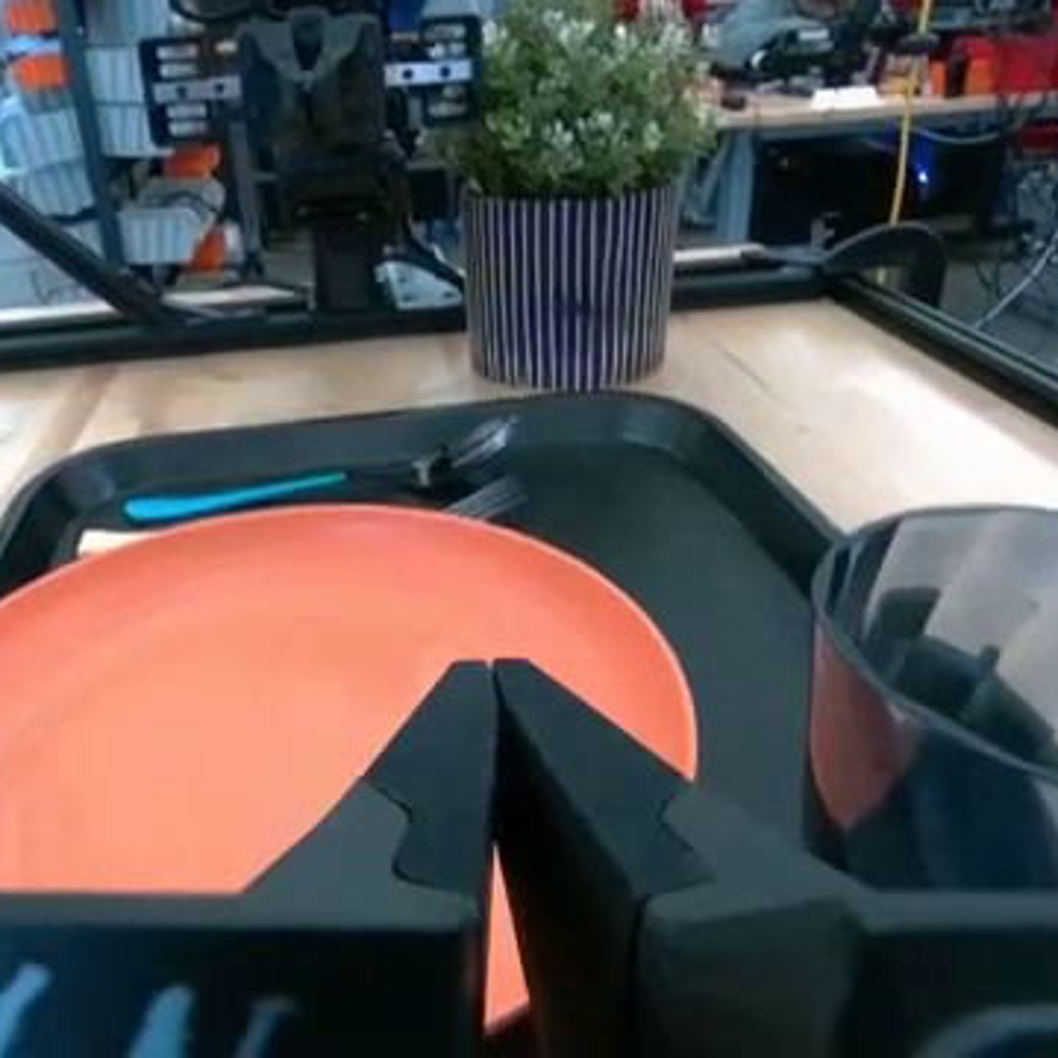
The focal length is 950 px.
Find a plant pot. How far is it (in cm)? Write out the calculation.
Pixel: (568, 254)
Edges: (469, 293), (672, 284)
Apparent span = √((672 - 469)² + (293 - 284)²) = 203 px
Physical span ≈ 12.0 cm
Distance from the camera = focal length · physical span / apparent span = 950 · 12.0 / 203 = 56.2 cm
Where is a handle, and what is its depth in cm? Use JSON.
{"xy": [312, 483], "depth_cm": 47.2}
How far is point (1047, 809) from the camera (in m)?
0.13
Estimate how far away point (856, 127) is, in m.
2.29
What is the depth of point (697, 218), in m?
2.65
